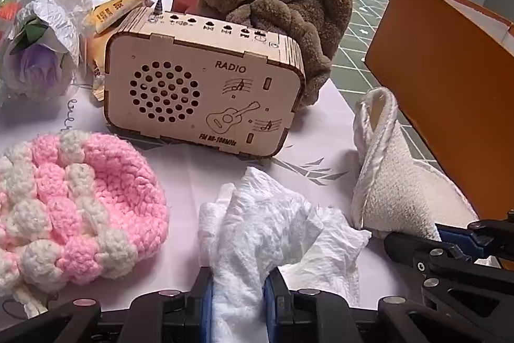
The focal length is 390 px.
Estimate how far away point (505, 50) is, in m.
0.23
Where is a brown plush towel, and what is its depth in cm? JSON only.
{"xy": [283, 1], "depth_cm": 26.4}
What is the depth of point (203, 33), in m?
0.20
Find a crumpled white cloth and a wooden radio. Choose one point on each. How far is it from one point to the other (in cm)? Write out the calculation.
Crumpled white cloth: pixel (267, 232), depth ~ 14.1 cm
Wooden radio: pixel (201, 90), depth ~ 21.5 cm
Offset across the image ~ 7.7 cm
Depth offset = 21.5 - 14.1 = 7.4 cm
Straight-line distance = sqrt(offset across the image**2 + depth offset**2) = sqrt(7.7**2 + 7.4**2) = 10.7 cm
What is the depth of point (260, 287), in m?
0.13
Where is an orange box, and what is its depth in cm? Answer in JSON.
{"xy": [503, 85], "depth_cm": 23.9}
